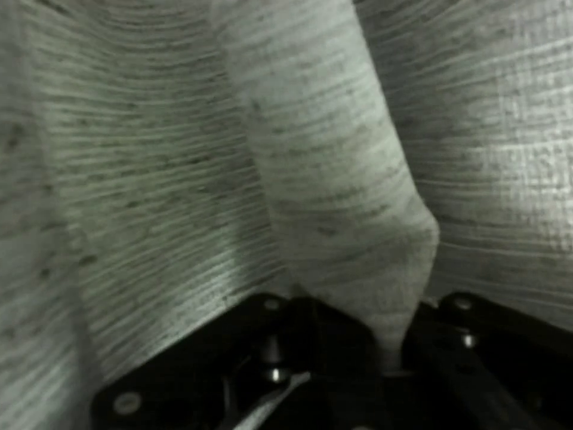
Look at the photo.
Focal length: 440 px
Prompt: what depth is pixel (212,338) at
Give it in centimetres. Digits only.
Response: 10.3

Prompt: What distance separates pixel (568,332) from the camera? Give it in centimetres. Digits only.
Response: 11.2

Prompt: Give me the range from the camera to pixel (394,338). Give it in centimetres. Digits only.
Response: 10.6

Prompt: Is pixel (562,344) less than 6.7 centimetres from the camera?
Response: no

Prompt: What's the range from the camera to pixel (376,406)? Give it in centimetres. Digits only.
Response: 7.7

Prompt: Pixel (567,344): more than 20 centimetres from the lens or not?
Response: no

